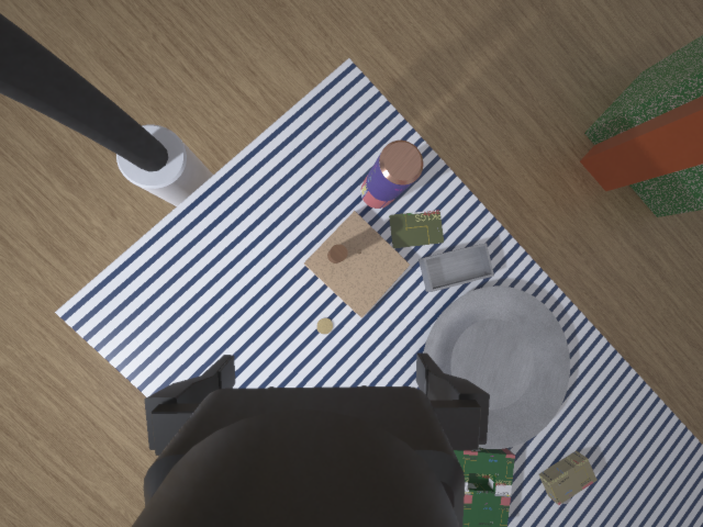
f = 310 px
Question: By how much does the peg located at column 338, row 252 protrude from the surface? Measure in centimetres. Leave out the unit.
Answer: 5

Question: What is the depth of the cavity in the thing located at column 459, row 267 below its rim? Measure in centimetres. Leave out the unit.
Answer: 2

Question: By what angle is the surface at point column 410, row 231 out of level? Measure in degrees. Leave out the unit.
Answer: 0

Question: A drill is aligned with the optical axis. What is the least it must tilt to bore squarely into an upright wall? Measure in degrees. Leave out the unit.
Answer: 81

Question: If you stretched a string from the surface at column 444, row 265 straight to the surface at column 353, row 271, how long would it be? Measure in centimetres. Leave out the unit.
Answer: 15

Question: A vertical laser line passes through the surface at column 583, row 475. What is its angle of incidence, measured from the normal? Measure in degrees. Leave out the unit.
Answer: 0

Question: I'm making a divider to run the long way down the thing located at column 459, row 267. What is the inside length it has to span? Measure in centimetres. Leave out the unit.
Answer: 10

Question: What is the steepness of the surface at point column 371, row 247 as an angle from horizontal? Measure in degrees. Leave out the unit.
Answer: 0

